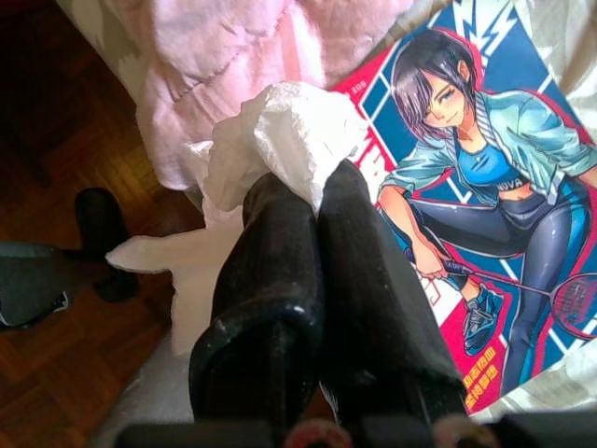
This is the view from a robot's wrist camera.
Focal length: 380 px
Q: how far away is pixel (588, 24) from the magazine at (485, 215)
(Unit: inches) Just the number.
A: 4.6
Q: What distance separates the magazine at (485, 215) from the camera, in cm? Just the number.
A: 21.5
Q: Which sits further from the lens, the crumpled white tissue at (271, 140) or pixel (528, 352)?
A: pixel (528, 352)
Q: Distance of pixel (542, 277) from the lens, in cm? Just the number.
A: 22.0
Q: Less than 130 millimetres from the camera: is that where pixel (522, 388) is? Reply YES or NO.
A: NO
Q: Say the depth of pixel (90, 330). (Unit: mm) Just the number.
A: 807
